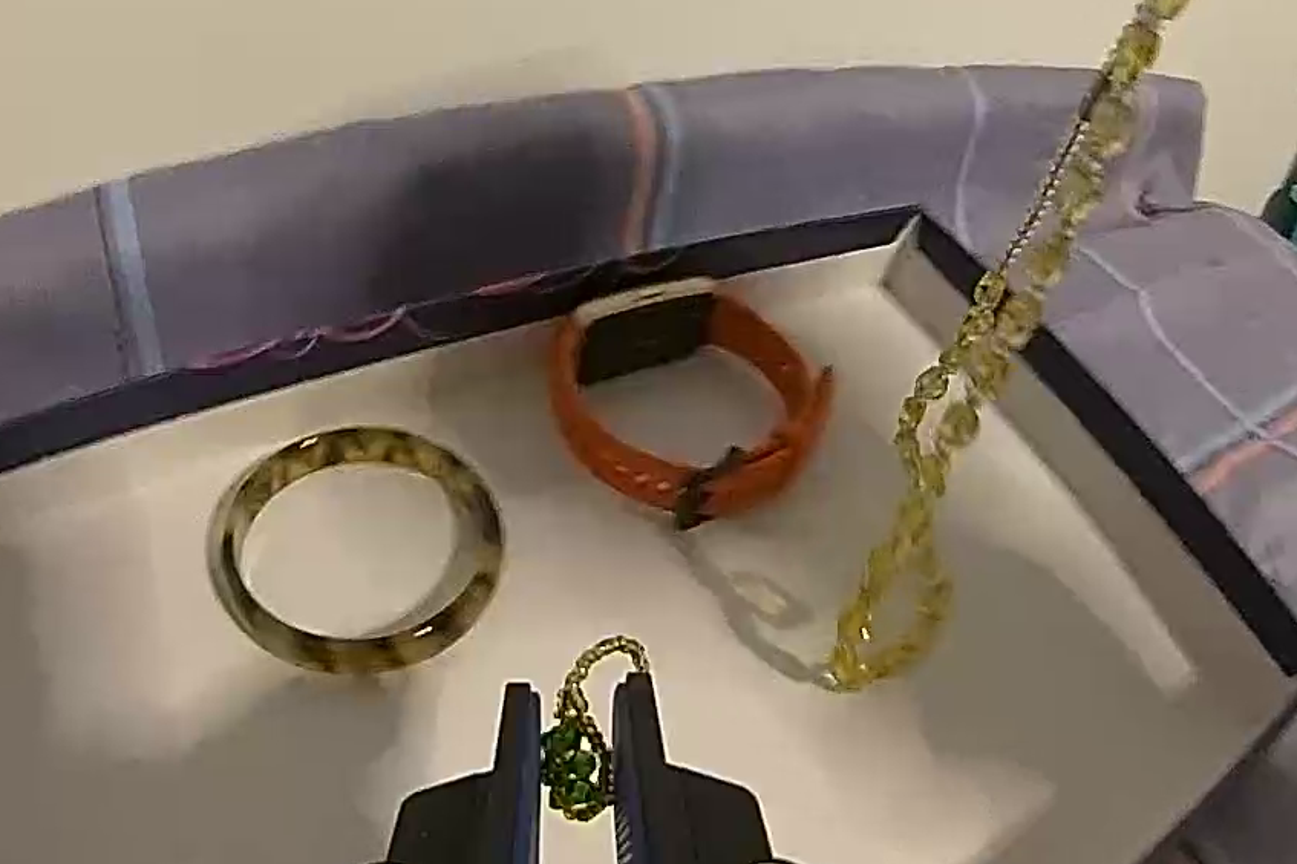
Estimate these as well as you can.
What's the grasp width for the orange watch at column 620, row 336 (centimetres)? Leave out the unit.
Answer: 6.8
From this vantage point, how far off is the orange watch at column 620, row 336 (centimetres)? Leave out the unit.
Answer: 24.0
